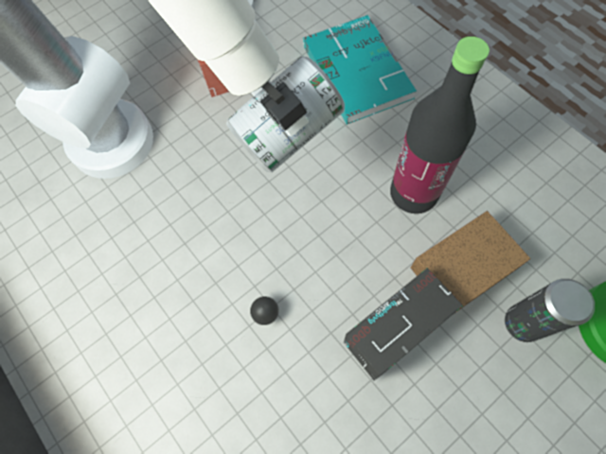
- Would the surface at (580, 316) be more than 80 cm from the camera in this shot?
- No
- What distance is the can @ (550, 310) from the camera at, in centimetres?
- 51.3 cm
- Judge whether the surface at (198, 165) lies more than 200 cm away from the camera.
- No
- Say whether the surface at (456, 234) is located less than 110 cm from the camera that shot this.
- Yes
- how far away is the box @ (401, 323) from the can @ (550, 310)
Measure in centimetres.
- 16.5 cm
